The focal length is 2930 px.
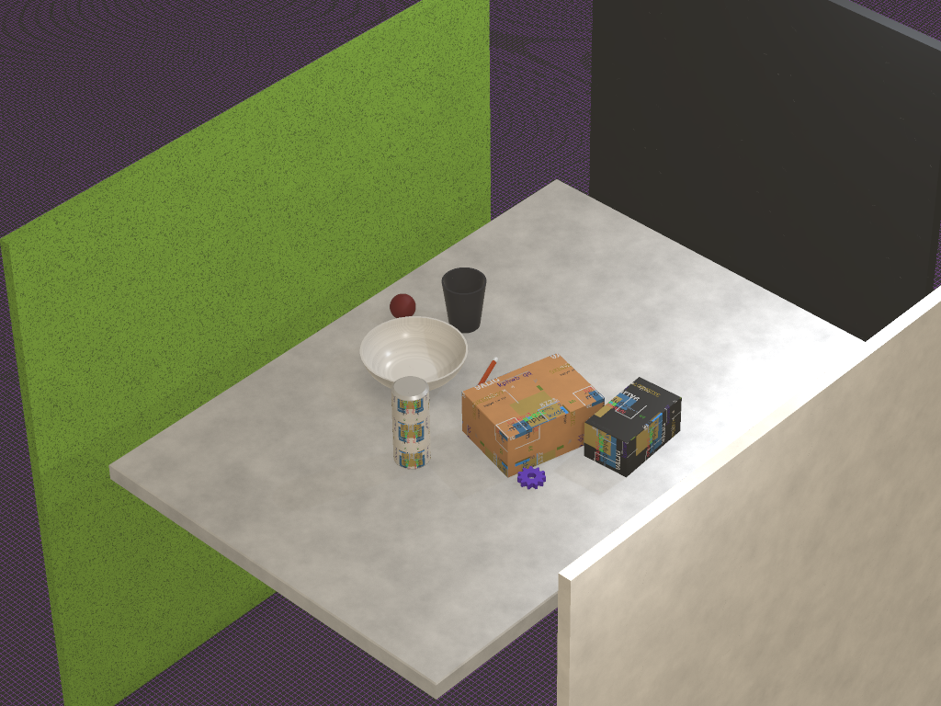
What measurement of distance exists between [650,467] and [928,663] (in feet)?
1.887

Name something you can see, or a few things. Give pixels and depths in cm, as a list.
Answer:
- gear (533, 482): 410.8 cm
- ball (402, 305): 438.5 cm

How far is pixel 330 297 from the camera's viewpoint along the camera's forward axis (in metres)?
4.648

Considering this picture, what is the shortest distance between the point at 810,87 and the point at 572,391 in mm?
594

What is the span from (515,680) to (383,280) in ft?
2.229

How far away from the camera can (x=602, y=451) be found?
4131 millimetres

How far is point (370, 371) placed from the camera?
424.3 centimetres

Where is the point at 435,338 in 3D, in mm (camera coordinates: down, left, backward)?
(-21, 52, -4338)

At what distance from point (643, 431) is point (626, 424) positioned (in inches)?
1.07

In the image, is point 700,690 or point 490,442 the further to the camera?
point 490,442

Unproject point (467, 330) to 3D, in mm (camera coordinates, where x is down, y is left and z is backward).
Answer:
(-34, 5, -4381)

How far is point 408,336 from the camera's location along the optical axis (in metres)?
4.344

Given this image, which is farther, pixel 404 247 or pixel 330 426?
pixel 404 247

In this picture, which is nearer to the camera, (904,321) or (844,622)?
(904,321)

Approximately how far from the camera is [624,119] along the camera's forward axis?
15.270 feet

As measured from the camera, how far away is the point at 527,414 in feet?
13.520

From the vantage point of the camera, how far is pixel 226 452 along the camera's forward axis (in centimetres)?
417.8

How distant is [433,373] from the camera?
430.5 cm
